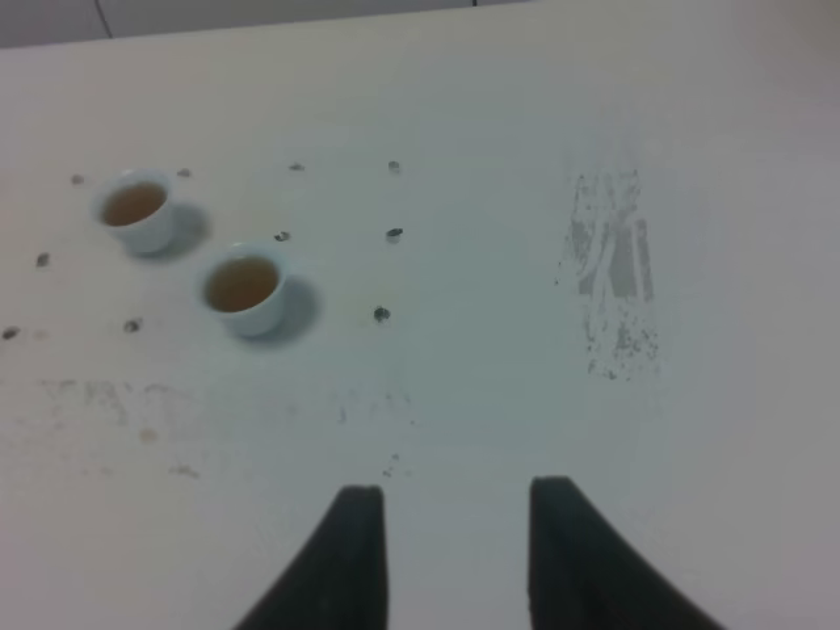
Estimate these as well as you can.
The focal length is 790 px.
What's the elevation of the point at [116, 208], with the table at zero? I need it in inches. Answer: Its height is 1.5 inches.
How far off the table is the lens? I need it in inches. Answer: It's 14.3 inches up.
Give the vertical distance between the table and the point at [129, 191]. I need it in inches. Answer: It's 1.7 inches up.
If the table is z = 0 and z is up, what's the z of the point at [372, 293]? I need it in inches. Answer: It's 0.0 inches up.
